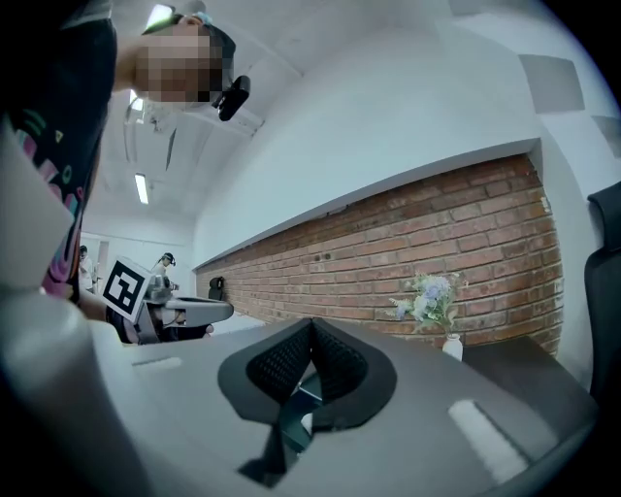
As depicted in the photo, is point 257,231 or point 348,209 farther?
point 257,231

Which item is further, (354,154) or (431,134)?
(354,154)

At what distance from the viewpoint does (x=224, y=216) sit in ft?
5.10

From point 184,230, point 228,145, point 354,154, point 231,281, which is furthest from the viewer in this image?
point 184,230

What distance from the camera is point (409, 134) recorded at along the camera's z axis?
1.352 feet

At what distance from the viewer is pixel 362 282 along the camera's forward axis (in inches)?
24.77

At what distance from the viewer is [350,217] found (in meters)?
0.70

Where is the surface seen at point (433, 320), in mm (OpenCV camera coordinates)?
(309, 195, 291)

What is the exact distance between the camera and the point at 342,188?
1.937ft

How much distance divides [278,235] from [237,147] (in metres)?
1.77

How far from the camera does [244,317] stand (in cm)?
115.6

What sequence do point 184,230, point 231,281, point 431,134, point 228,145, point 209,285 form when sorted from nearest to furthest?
point 431,134
point 231,281
point 228,145
point 209,285
point 184,230

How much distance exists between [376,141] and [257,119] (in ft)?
4.88

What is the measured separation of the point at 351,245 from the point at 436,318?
46.1cm

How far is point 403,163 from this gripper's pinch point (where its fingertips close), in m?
0.58

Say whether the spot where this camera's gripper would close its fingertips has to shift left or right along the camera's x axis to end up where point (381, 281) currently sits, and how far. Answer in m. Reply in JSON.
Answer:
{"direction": "right", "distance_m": 0.295}

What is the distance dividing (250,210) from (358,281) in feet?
3.15

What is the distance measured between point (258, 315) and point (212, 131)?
2374mm

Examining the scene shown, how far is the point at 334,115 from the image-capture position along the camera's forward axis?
65.7cm

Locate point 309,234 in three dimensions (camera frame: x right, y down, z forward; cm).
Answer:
(-2.5, -6.6, 86.4)

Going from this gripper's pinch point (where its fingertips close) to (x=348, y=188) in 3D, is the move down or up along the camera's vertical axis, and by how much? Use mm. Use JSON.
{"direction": "up", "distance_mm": 286}

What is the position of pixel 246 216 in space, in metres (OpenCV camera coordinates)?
(-0.547, -0.235, 1.138)

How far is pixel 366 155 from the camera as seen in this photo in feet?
1.73

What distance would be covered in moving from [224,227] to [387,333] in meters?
1.74

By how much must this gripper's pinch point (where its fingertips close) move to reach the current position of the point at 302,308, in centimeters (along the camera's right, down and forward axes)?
(-5.9, 32.1, 72.7)

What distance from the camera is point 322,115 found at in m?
0.72

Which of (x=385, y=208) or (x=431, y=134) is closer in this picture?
(x=431, y=134)
